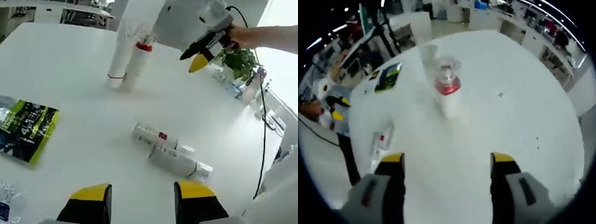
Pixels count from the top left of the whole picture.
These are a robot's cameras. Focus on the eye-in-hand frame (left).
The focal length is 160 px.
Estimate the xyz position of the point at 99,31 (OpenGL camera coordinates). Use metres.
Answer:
(-0.301, 0.498, -0.856)

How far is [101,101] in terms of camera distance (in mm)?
337

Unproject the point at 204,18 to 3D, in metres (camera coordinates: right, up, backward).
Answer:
(0.136, 0.224, -0.315)

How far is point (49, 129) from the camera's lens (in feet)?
0.718

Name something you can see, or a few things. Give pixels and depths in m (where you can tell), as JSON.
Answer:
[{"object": "white table", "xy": [60, 72], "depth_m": 0.360}, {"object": "clear sachet", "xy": [0, 192]}, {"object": "red-collared bottle", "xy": [139, 58], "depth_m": 0.370}]

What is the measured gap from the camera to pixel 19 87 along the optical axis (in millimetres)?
257

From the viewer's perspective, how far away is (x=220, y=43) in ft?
1.051

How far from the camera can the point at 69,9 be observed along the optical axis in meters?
1.708

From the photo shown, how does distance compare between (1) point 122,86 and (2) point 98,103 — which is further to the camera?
(1) point 122,86

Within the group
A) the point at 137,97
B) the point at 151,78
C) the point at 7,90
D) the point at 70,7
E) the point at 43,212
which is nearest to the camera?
the point at 43,212

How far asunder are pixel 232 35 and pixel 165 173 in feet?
1.099

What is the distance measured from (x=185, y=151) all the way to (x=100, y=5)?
5101mm

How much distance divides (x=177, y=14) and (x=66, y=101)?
344.1 centimetres

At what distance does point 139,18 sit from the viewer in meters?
2.488

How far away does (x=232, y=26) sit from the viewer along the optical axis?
0.302 m

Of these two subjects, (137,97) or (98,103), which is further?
(137,97)

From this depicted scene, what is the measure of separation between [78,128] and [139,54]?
0.224m

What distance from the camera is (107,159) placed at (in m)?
0.231
